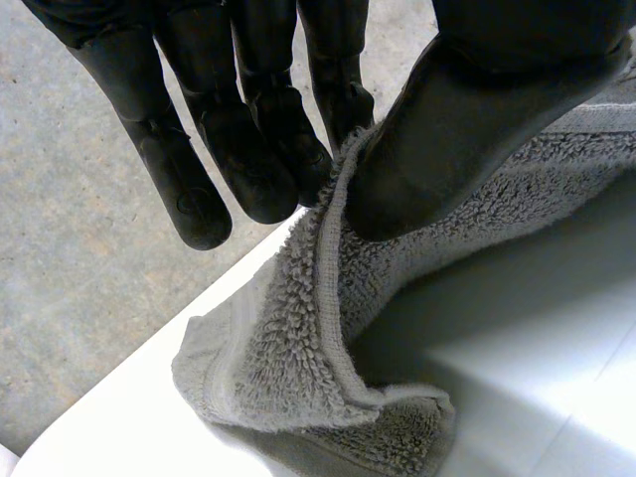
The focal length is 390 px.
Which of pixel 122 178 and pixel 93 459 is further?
pixel 122 178

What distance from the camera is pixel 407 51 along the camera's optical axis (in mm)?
738

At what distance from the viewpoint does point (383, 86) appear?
0.720 meters

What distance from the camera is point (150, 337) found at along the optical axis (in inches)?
22.89

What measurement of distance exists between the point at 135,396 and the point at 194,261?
8.69 inches

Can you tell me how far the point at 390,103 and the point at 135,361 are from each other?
606 mm

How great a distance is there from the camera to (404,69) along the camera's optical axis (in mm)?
740

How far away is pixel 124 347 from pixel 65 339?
0.253 feet

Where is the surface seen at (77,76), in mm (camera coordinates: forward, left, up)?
(526, 329, 226)

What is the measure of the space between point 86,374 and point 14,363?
8.8 centimetres

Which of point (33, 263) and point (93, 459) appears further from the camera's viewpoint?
point (33, 263)

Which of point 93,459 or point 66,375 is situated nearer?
point 93,459

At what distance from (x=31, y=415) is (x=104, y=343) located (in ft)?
0.416

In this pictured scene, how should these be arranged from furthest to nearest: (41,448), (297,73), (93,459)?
(297,73) > (41,448) > (93,459)

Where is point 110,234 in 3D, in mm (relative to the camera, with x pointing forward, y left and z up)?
(553, 297, 11)

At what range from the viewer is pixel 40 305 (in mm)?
523

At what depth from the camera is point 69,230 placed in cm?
53.2

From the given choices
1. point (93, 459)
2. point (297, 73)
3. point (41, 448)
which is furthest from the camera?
point (297, 73)

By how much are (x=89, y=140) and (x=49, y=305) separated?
23.3cm

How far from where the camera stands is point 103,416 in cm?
43.9

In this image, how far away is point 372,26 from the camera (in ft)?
2.308

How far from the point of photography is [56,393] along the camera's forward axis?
53.6 centimetres

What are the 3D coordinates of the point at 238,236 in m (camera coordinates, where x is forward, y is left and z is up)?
(0.627, 0.130, 0.009)
